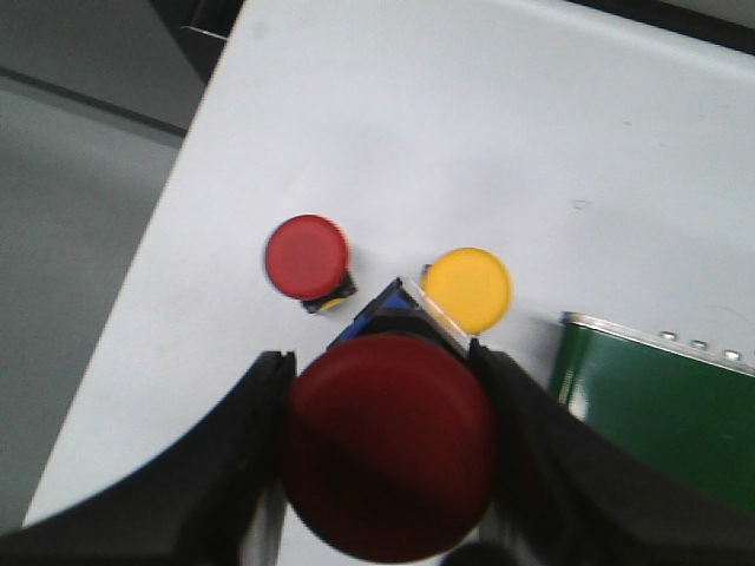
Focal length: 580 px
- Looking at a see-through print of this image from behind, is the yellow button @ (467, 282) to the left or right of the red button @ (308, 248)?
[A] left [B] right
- A
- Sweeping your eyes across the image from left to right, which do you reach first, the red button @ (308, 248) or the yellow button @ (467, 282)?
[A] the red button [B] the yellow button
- A
